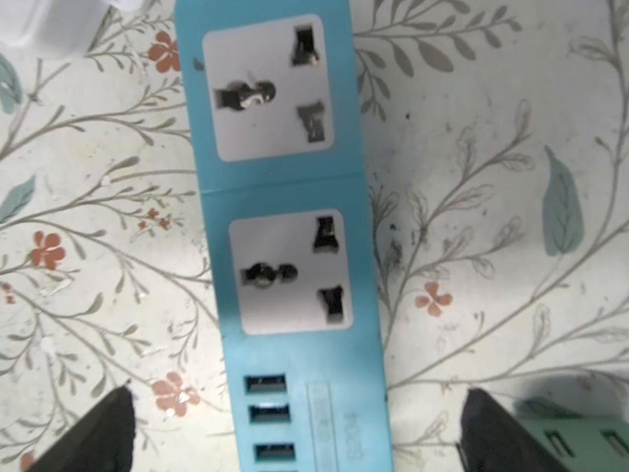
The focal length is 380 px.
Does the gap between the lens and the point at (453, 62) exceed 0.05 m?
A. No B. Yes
B
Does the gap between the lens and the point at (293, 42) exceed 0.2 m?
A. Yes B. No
B
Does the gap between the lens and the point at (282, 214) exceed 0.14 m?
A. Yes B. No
B
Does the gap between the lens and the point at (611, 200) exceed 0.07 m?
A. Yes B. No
A
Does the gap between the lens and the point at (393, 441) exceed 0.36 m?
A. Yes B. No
B
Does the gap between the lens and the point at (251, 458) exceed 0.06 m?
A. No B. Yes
B
